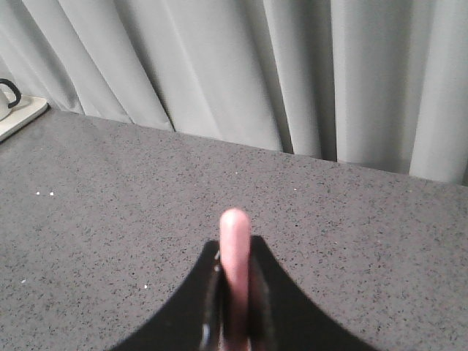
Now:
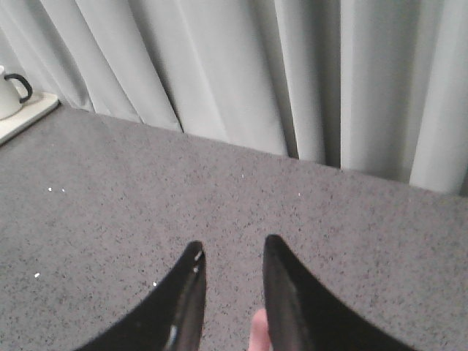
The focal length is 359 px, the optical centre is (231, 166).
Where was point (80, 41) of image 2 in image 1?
[66, 40]
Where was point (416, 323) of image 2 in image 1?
[422, 318]
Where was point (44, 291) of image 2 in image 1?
[30, 298]
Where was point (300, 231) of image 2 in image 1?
[297, 227]
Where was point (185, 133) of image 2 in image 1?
[176, 132]
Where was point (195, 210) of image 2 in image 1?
[188, 210]
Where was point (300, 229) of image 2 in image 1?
[297, 225]
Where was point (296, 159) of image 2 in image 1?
[291, 153]
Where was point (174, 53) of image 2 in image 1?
[162, 47]
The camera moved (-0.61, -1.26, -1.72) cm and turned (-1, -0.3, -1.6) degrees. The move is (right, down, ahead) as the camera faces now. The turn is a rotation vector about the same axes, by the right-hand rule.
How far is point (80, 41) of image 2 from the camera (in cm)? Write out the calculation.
Match in image 1: (66, 40)
Lens distortion: small
With the camera's turn undone = (66, 40) rotated by (1, 0.3, 1.6) degrees = (71, 29)
Parallax in y = 29 - 41 = -12 px
Pixels from centre = 29 - 166 = -137 px
Depth = (focal length × move down - pixels from centre × move ahead) / parallax = (359 × (-1.26) - (-137) × (-1.72)) / (-12) = (-452.34 - 235.64) / (-12) = -687.98 / (-12) = 57.3 cm
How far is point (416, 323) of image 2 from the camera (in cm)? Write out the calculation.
Match in image 1: (422, 318)
Lens distortion: small
With the camera's turn undone = (422, 318) rotated by (1, 0.3, 1.6) degrees = (419, 316)
Parallax in y = 316 - 323 = -7 px, too small to triangulate
Depth by eye ≈ 31.5 cm
